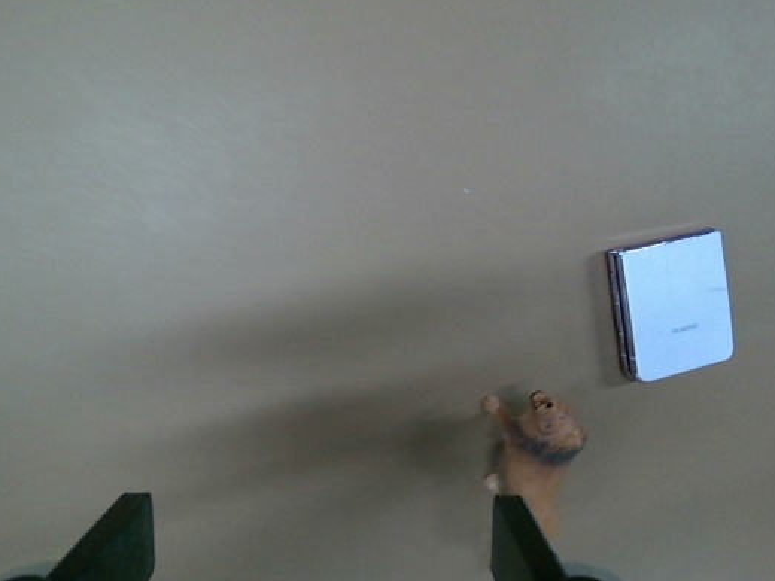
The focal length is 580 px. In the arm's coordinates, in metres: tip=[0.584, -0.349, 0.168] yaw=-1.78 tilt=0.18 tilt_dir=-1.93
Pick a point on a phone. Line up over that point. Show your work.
Phone: at (672, 306)
Where the gripper would land: (290, 363)
Error right in the image ≈ 0.237 m
Error up in the image ≈ 0.026 m
Image right, in the arm's axes = (cos(yaw), sin(yaw)) = (cos(-1.78), sin(-1.78)) = (-0.208, -0.978)
Image up, in the arm's axes = (-sin(yaw), cos(yaw)) = (0.978, -0.208)
Move = error right × image right + error up × image up = 0.237 × (-0.208, -0.978) + 0.026 × (0.978, -0.208) = (-0.024, -0.237) m
New position = tip + move = (0.584, -0.349) + (-0.024, -0.237) = (0.560, -0.586) m
Distance to move = √((-0.024)² + (-0.237)²) = 0.238 m
Lined up before the move (within 0.02 m)? 0.238 ≥ 0.02, so no
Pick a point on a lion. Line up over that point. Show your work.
Lion: at (541, 455)
Where the gripper would land: (290, 363)
Error right in the image ≈ 0.125 m
Error up in the image ≈ -0.042 m
Image right, in the arm's axes = (cos(yaw), sin(yaw)) = (cos(-1.78), sin(-1.78)) = (-0.208, -0.978)
Image up, in the arm's axes = (-sin(yaw), cos(yaw)) = (0.978, -0.208)
Move = error right × image right + error up × image up = 0.125 × (-0.208, -0.978) + (-0.042) × (0.978, -0.208) = (-0.067, -0.114) m
New position = tip + move = (0.584, -0.349) + (-0.067, -0.114) = (0.517, -0.463) m
Distance to move = √((-0.067)² + (-0.114)²) = 0.132 m
Lined up before the move (within 0.02 m)? 0.132 ≥ 0.02, so no
